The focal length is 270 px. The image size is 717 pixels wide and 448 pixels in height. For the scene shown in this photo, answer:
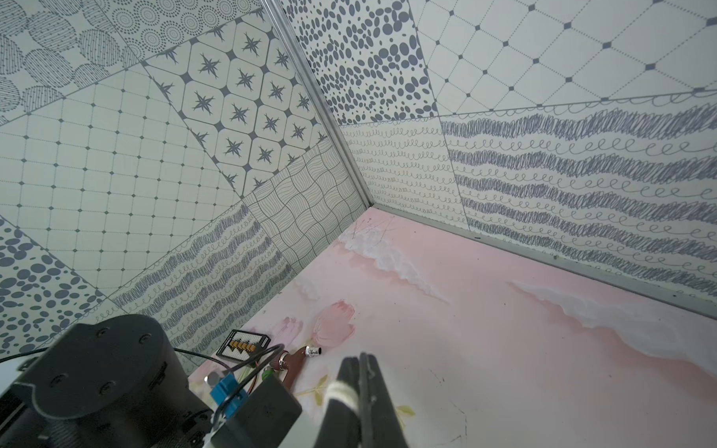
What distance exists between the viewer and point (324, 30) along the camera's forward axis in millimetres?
588

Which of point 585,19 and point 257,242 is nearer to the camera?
point 585,19

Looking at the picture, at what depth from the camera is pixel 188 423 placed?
0.640ft

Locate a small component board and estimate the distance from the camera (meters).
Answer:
[245, 344], 0.639 meters

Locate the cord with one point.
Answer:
(341,392)

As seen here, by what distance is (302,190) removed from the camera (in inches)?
32.01

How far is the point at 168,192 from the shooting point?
61.8 centimetres

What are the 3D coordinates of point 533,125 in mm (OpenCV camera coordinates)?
(254, -133, 384)

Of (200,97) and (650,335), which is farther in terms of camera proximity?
(200,97)

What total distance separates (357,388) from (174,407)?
0.560 ft

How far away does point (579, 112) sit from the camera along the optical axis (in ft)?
1.094

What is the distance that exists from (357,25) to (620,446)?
68.7 centimetres

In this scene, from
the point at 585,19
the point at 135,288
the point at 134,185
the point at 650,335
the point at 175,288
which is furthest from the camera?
the point at 175,288

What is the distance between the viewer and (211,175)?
0.663 meters

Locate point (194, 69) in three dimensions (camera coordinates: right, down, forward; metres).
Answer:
(-0.375, -0.330, 0.596)

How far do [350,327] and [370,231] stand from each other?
298 millimetres

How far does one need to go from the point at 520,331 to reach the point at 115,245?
81.9 cm

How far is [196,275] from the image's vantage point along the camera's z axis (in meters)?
0.693

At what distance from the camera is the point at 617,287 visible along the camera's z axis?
0.405m
